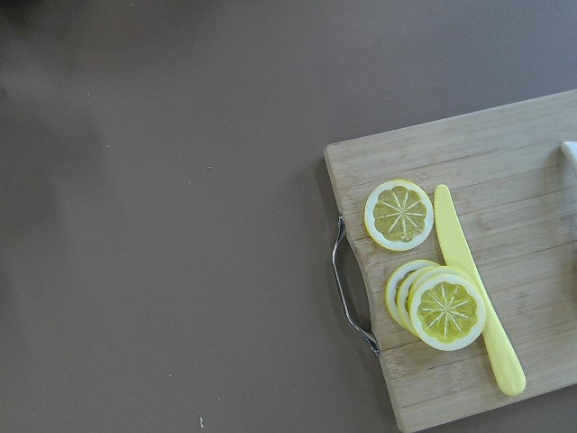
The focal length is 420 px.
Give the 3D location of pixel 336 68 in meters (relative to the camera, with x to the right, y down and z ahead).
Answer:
(0.044, -0.138, 0.385)

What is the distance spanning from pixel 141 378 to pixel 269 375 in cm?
10.0

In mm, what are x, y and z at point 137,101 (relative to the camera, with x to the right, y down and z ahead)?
(-134, -104, 371)

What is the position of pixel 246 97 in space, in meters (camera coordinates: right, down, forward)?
(-0.038, -0.109, 0.376)

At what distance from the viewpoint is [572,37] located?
401 mm

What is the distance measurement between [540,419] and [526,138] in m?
0.233

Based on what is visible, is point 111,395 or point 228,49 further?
point 228,49

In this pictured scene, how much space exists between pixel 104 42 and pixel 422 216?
1.050 feet

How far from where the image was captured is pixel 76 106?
0.367 m

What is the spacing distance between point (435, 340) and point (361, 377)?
2.64 inches

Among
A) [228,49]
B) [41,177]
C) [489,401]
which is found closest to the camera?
[489,401]

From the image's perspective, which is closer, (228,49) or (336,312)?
(336,312)

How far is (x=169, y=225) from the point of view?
0.353 meters

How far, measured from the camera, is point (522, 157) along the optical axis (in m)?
0.359

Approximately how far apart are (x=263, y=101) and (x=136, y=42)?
128 millimetres

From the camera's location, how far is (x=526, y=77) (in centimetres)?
39.2

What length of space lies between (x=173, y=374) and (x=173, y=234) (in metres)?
0.113

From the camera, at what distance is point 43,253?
0.345 metres

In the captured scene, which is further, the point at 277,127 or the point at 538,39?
the point at 538,39

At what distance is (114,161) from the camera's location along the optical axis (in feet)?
1.183

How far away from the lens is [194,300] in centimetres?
34.3

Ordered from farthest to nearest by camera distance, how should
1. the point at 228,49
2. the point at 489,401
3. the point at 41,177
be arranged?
the point at 228,49 → the point at 41,177 → the point at 489,401

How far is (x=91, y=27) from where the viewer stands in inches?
14.99
